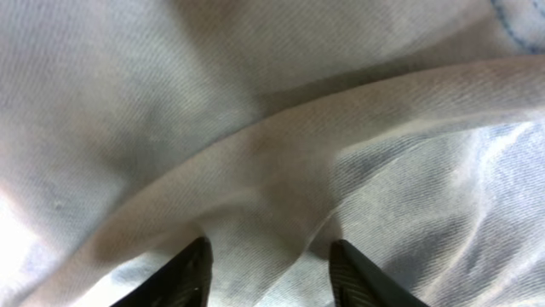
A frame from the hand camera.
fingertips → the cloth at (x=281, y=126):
4.6 cm
